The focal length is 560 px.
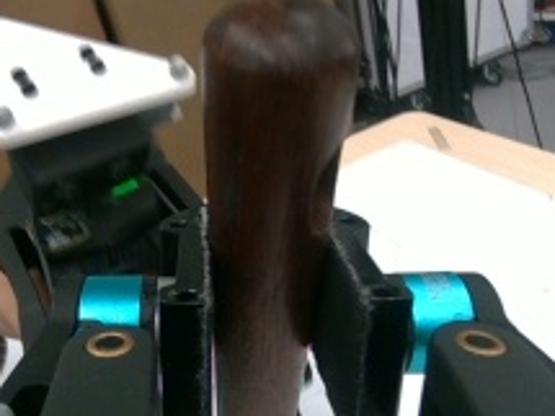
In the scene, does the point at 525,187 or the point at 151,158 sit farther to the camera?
the point at 525,187

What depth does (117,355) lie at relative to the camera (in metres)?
0.063

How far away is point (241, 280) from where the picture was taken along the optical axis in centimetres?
9.0

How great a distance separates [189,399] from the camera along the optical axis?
0.078 m

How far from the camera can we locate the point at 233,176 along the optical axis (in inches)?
3.23

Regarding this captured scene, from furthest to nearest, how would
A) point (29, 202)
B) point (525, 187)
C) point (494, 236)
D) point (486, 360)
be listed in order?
point (525, 187) → point (494, 236) → point (29, 202) → point (486, 360)

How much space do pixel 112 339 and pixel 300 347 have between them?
0.142ft

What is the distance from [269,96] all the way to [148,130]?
0.358 feet

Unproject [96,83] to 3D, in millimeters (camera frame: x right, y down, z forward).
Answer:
(-53, -36, 161)

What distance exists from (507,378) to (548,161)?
1.919ft

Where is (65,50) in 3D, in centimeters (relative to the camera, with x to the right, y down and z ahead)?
(-6.5, -4.8, 16.6)

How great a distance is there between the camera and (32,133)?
0.148 meters

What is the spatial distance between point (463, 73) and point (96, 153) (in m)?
1.433

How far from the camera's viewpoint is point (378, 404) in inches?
3.22

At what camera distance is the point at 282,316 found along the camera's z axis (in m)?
0.093

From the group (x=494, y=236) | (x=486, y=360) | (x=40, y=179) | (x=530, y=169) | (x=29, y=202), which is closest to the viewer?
(x=486, y=360)

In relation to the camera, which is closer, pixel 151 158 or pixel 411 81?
pixel 151 158

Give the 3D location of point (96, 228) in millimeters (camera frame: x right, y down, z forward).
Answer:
(-62, 7, 186)

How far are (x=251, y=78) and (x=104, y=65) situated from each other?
105 millimetres

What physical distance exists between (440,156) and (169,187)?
46.3cm

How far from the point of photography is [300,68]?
0.240 feet

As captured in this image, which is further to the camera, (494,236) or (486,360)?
(494,236)

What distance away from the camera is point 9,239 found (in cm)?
18.1
